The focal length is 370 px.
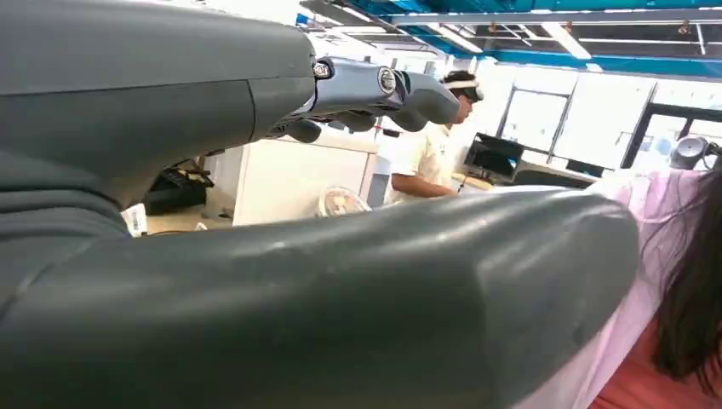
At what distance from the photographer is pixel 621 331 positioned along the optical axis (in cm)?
48.2

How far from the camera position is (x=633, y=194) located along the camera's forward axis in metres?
0.478

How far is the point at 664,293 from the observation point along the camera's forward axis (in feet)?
1.567

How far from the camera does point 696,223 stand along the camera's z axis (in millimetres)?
458

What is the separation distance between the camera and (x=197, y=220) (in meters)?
0.738

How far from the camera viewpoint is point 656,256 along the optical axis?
470 millimetres

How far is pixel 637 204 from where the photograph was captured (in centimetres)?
47.4
